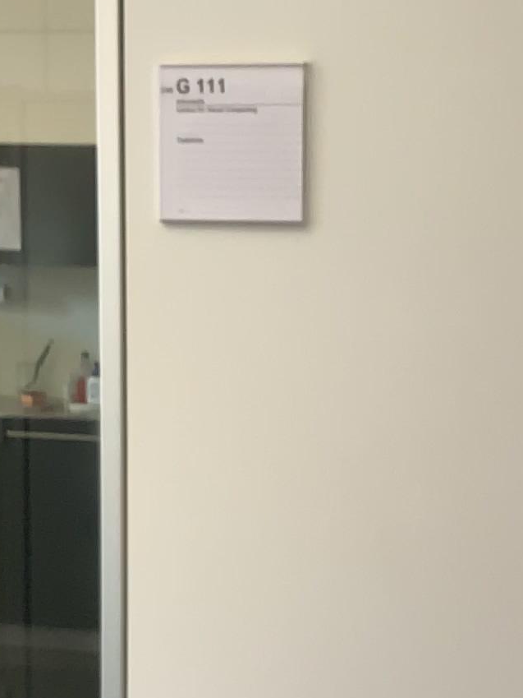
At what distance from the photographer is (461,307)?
1.81m

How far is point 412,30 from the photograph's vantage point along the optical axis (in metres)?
1.81

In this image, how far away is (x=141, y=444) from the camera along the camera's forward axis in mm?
1941

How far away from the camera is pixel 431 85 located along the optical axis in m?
1.80

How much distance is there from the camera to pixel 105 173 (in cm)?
196

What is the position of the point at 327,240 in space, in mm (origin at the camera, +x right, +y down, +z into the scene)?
(91, -149, 1857)

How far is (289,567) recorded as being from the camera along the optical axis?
6.21 feet

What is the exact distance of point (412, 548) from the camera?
72.5 inches

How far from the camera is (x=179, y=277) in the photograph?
1.92 metres

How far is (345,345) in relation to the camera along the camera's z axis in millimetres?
1855
